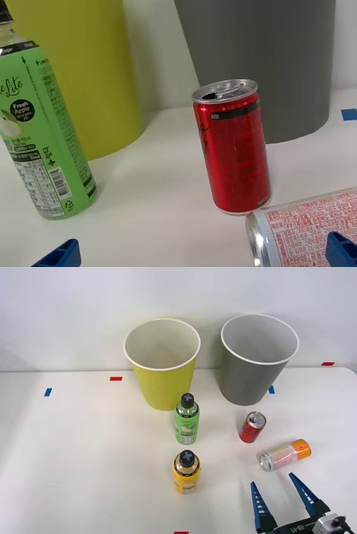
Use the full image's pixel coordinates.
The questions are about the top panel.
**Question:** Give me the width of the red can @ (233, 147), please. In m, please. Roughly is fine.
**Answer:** About 0.05 meters, judging by the image.

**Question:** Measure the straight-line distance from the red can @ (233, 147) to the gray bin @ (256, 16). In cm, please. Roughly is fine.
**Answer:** Approximately 15 centimeters.

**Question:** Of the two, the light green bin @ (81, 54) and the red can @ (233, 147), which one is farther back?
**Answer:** The light green bin is deeper.

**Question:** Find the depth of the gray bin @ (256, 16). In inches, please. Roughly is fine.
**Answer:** The depth is 13 inches.

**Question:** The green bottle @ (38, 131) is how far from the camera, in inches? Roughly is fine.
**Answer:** Around 11 inches.

